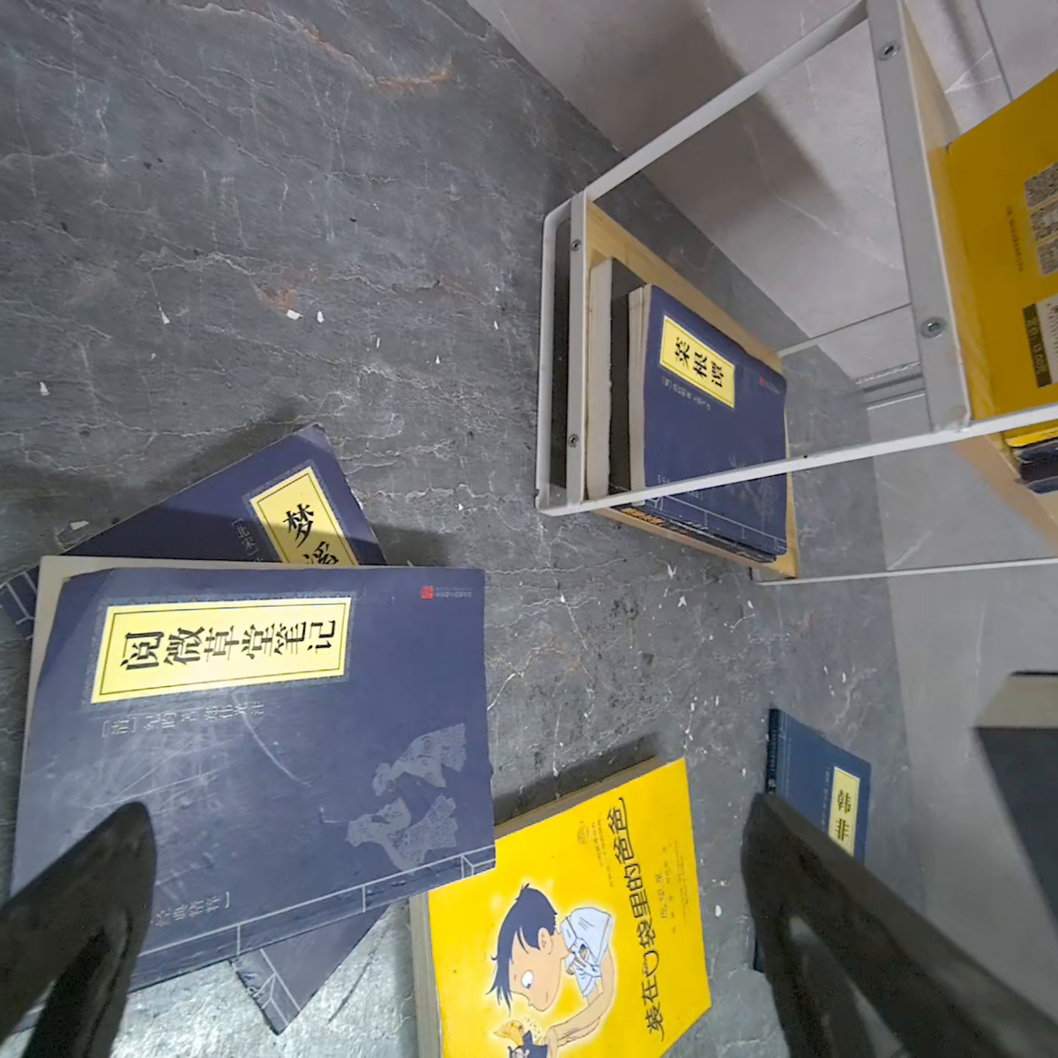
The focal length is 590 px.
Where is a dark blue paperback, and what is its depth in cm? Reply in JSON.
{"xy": [273, 703], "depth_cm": 22.5}
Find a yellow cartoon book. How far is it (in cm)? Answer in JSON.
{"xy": [555, 949], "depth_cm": 29.6}
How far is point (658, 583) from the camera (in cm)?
43.7
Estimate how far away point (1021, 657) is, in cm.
71.1
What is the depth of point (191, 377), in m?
0.25
